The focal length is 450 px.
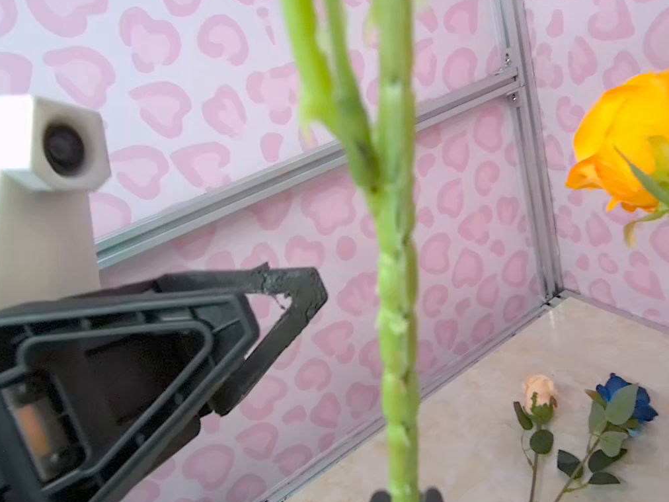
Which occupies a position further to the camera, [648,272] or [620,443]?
[648,272]

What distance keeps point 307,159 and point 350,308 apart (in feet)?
0.780

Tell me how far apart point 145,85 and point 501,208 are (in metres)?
0.585

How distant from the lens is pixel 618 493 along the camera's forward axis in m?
0.452

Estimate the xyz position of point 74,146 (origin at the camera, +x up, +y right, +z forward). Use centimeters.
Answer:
(3.9, -10.2, 19.9)

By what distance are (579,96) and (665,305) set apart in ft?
1.124

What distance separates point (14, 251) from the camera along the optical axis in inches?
7.02

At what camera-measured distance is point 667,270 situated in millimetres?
616

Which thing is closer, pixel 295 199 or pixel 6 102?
pixel 6 102

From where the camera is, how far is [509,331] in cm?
79.6

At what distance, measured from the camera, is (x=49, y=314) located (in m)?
0.142

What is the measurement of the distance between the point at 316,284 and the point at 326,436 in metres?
0.634

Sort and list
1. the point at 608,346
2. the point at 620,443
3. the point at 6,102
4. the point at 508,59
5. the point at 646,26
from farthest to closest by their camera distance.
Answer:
the point at 508,59 > the point at 608,346 > the point at 646,26 > the point at 620,443 > the point at 6,102

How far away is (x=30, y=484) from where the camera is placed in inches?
5.50

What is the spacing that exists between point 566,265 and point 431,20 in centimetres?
49.2

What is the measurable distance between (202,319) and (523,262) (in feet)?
2.662

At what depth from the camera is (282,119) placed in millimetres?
631

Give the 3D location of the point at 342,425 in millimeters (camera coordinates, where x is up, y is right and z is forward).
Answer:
(-282, 18, 762)

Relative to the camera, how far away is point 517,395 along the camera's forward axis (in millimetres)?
633

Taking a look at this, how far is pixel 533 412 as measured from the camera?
0.561 metres

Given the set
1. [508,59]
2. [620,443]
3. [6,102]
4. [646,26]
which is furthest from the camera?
[508,59]

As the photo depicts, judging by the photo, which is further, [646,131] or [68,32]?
[68,32]

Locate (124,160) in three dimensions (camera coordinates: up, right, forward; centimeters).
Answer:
(10.1, -24.5, 58.1)
